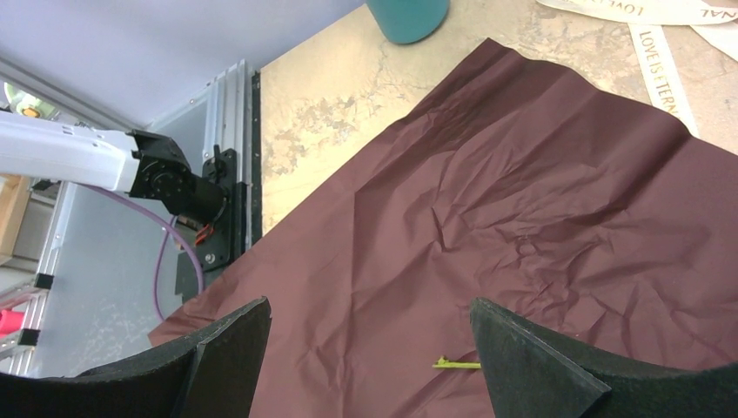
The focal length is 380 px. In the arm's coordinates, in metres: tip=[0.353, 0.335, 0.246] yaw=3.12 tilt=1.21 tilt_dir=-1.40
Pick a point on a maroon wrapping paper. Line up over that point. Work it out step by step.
Maroon wrapping paper: pixel (539, 198)
Going straight down, the gripper lands at: (488, 350)
Gap right in the image ≈ 0.066 m
Gap up in the image ≈ 0.130 m
Image right, in the arm's axes = (cos(yaw), sin(yaw)) = (cos(3.12), sin(3.12)) = (-1.000, 0.022)
Image up, in the arm's axes = (-sin(yaw), cos(yaw)) = (-0.022, -1.000)
Move = gap right × image right + gap up × image up = 0.066 × (-1.000, 0.022) + 0.130 × (-0.022, -1.000) = (-0.069, -0.129) m
Goal = tip + move = (0.353, 0.335) + (-0.069, -0.129) = (0.284, 0.206) m
Length of the move = √((-0.069)² + (-0.129)²) = 0.146 m
Lined up before the move (within 0.02 m)? 0.146 ≥ 0.02, so no
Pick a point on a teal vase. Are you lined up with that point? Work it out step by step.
Teal vase: pixel (408, 17)
Going straight down, the gripper lands at: (488, 350)
Gap right in the image ≈ -0.039 m
Gap up in the image ≈ 0.399 m
Image right, in the arm's axes = (cos(yaw), sin(yaw)) = (cos(3.12), sin(3.12)) = (-1.000, 0.022)
Image up, in the arm's axes = (-sin(yaw), cos(yaw)) = (-0.022, -1.000)
Move = gap right × image right + gap up × image up = -0.039 × (-1.000, 0.022) + 0.399 × (-0.022, -1.000) = (0.030, -0.400) m
Goal = tip + move = (0.353, 0.335) + (0.030, -0.400) = (0.383, -0.065) m
Length of the move = √(0.030² + (-0.400)²) = 0.401 m
Lined up (within 0.02 m)? 0.401 ≥ 0.02, so no
